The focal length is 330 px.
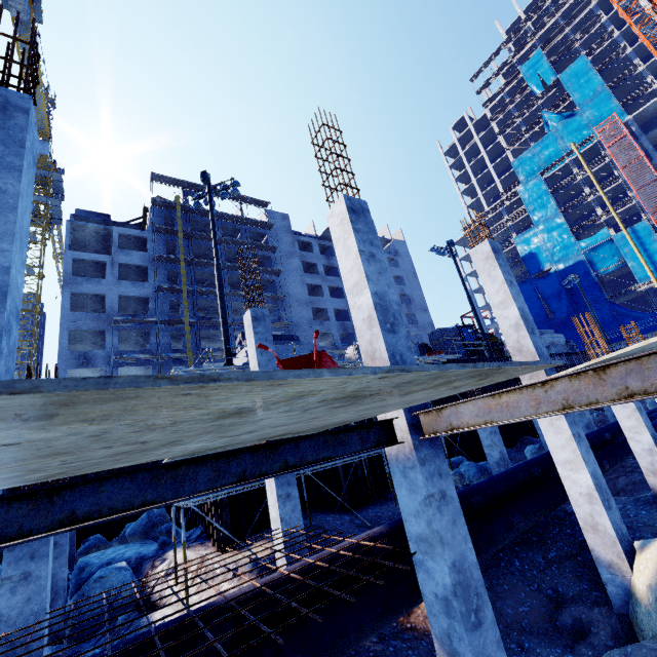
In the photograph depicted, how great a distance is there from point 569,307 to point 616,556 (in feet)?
186

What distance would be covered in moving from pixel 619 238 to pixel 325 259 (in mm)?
43104

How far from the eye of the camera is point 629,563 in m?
6.59

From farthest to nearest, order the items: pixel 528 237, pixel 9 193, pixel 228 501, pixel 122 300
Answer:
pixel 528 237
pixel 122 300
pixel 228 501
pixel 9 193

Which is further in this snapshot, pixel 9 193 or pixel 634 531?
pixel 634 531

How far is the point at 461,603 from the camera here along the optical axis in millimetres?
4145

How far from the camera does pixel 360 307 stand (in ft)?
18.8

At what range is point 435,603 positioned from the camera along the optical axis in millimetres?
4371

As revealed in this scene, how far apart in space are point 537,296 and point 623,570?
58.9 metres

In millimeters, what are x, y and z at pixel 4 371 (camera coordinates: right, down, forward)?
(-2806, 369, 2846)

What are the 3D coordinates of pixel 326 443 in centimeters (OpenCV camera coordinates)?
(-2, 151, 430)

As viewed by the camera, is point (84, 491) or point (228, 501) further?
point (228, 501)

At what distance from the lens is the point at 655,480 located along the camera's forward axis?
32.3ft

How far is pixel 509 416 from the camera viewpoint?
392 centimetres

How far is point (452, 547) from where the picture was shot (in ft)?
14.4

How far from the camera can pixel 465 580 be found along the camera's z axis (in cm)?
431

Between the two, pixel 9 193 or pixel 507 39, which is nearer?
pixel 9 193

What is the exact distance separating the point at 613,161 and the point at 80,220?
246ft

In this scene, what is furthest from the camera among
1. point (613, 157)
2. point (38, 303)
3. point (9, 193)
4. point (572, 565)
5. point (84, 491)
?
point (613, 157)

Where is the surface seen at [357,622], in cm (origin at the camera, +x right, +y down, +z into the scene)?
(47, 476, 531)

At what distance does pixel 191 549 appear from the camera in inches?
451

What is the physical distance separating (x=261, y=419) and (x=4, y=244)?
131 inches

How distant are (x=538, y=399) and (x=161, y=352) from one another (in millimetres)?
37279
